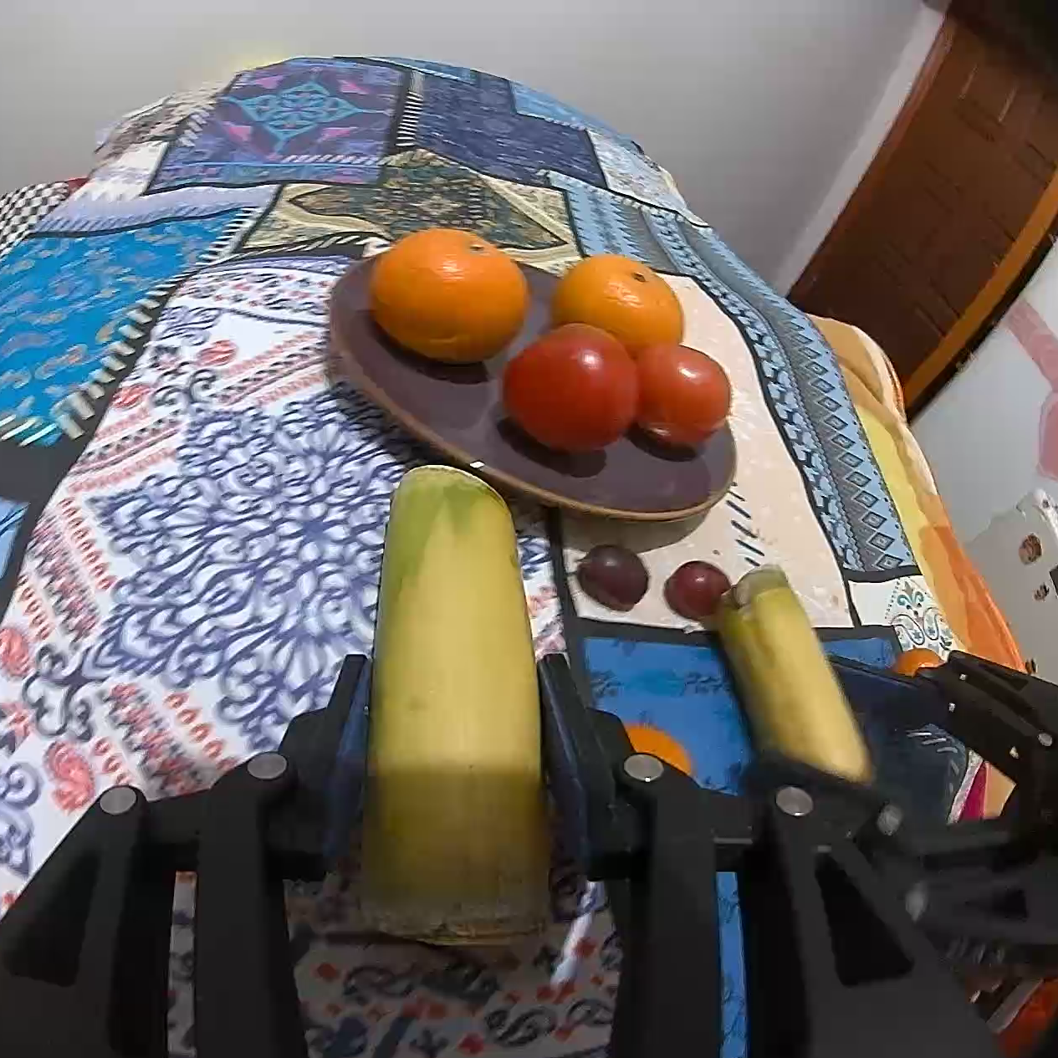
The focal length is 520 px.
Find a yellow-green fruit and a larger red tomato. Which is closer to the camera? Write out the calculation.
Yellow-green fruit: pixel (454, 794), depth ≈ 8.2 cm
Larger red tomato: pixel (570, 391), depth ≈ 15.6 cm
Compare the depths: 8.2 < 15.6
Closer to the camera: yellow-green fruit
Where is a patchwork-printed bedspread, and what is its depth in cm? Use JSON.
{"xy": [96, 549], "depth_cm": 12.4}
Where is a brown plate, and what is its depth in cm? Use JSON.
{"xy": [445, 406], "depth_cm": 19.0}
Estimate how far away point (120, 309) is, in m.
0.186
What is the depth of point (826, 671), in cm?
13.4
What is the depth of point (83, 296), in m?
0.200
